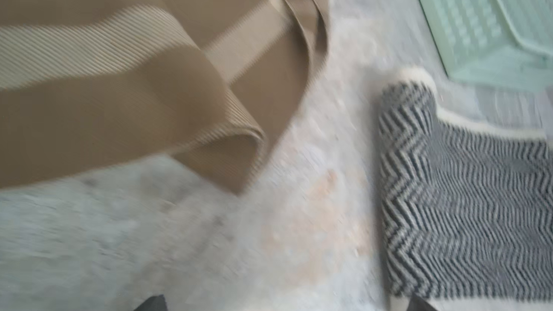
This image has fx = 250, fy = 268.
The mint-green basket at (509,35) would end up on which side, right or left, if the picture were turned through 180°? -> left
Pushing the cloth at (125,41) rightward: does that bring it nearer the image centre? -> yes
